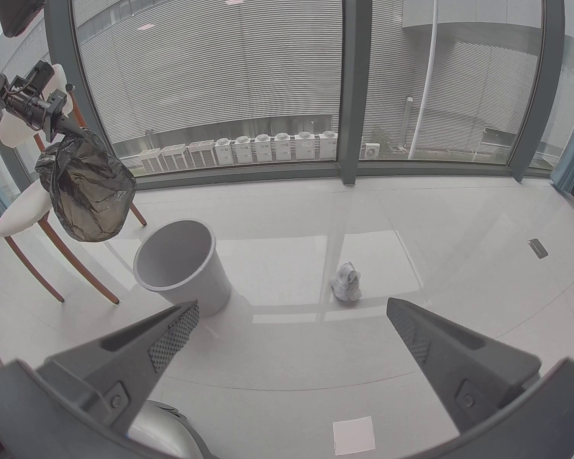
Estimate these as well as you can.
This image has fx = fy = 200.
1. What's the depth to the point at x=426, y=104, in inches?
About 30.2 inches from the camera.
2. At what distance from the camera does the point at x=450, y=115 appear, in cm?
78.2 centimetres.
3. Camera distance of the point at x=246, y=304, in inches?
The point at x=246, y=304 sits about 23.3 inches away.
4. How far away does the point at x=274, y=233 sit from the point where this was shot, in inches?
It's about 30.5 inches away.
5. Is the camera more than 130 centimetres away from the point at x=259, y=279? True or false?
False
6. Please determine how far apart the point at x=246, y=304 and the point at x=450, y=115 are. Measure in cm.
Close to 134.3 centimetres.
